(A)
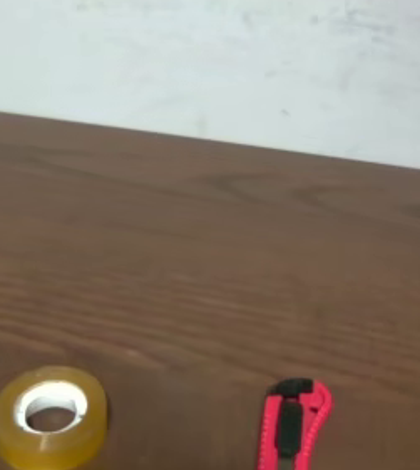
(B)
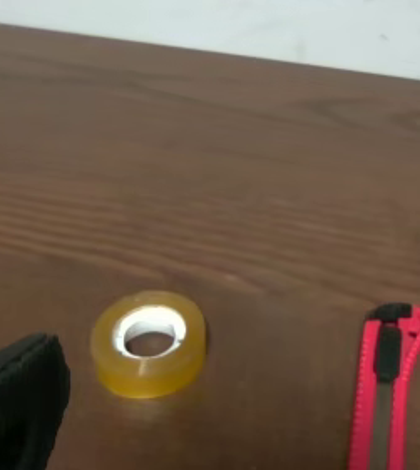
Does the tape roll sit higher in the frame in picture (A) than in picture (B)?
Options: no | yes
no
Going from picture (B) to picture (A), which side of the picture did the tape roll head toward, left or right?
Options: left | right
left
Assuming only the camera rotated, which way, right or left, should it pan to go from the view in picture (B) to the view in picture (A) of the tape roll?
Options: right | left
right
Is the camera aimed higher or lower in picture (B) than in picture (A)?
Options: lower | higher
lower
